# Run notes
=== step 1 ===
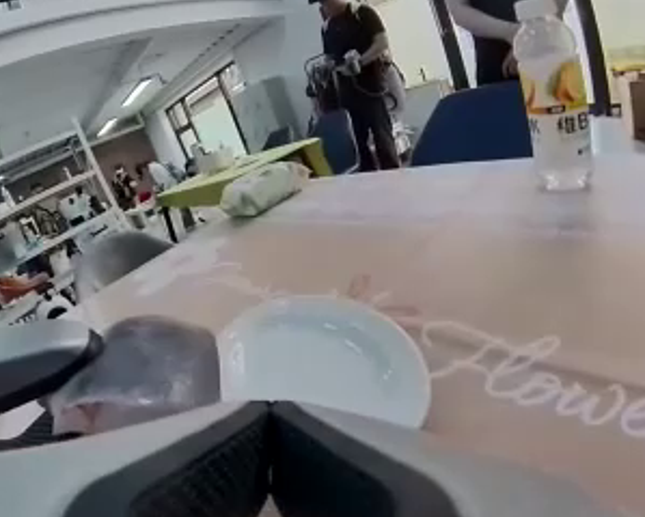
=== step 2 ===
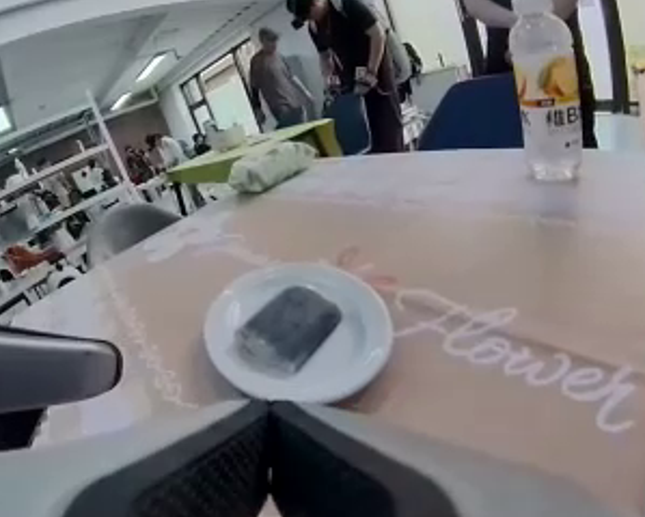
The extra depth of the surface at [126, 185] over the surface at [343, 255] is 224.4 centimetres.
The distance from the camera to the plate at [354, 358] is 19.4 centimetres.
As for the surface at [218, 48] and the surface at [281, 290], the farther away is the surface at [218, 48].
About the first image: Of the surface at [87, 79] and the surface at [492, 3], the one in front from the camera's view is the surface at [492, 3].
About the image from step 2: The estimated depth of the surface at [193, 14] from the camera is 311.3 centimetres.
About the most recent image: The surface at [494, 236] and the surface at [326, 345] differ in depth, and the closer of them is the surface at [326, 345].
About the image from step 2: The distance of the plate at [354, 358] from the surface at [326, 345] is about 2.5 centimetres.
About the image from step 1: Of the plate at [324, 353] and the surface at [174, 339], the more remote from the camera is the plate at [324, 353].
